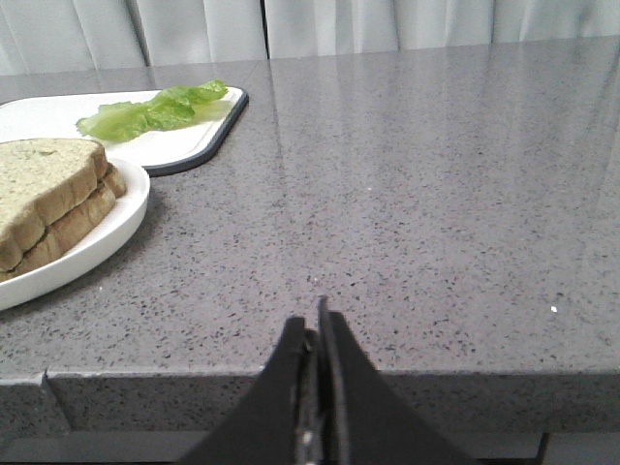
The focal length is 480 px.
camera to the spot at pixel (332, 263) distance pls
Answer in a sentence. Measured from the camera, the spot at pixel (332, 263) is 0.26m away.
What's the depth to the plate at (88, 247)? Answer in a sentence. Seen from the camera, the plate at (88, 247) lies at a depth of 0.26m.
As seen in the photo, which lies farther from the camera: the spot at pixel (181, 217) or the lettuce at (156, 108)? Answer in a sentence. Seen from the camera, of the spot at pixel (181, 217) and the lettuce at (156, 108) the further one is the lettuce at (156, 108).
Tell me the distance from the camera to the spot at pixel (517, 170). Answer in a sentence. The spot at pixel (517, 170) lies at roughly 0.34m from the camera.
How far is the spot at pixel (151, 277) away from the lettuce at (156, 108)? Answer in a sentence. The actual distance between the spot at pixel (151, 277) and the lettuce at (156, 108) is close to 0.25m.
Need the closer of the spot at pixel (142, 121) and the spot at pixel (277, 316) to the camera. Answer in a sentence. The nearer to the camera, of the spot at pixel (142, 121) and the spot at pixel (277, 316), is the spot at pixel (277, 316).
